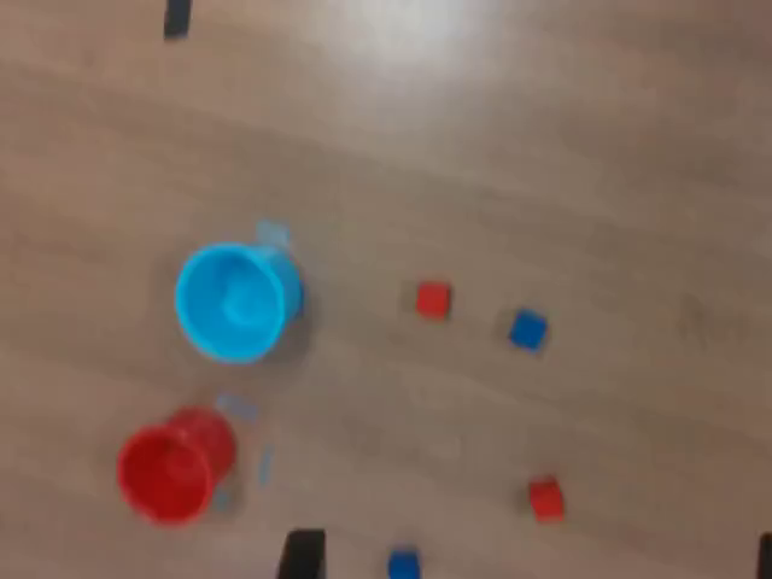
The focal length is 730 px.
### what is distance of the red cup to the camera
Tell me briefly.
The camera sees the red cup at a depth of 75.0 cm.

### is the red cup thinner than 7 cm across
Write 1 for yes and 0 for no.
0

